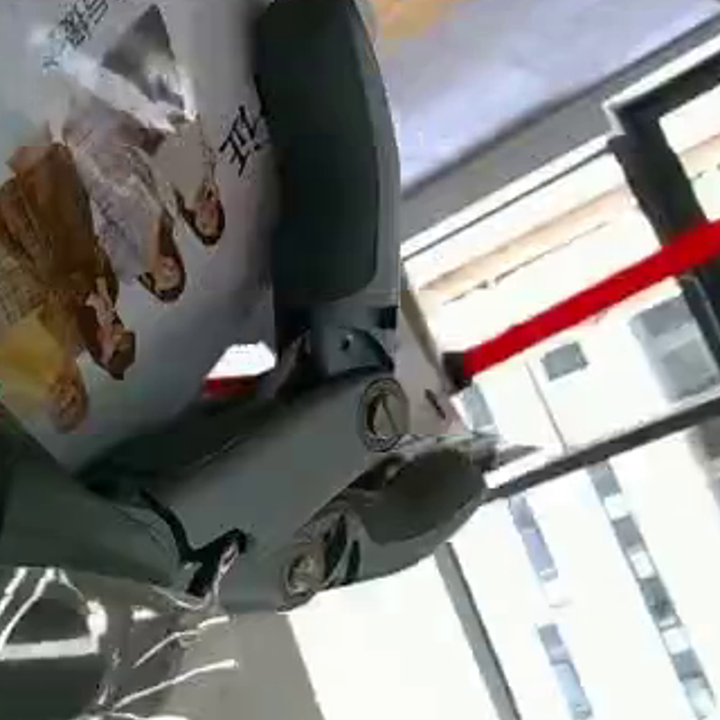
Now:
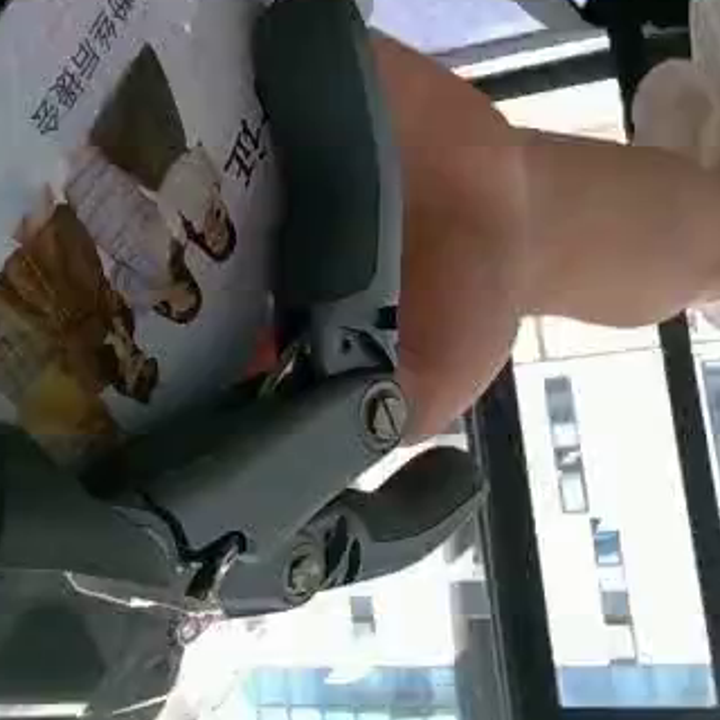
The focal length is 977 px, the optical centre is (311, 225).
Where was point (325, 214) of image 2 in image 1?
moved
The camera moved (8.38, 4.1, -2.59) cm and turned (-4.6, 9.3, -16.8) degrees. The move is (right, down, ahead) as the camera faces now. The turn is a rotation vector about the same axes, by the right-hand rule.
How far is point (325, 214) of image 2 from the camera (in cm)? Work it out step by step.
Same point in image 1: it moved, so can't triangulate
Depth by eye ≈ 12.9 cm
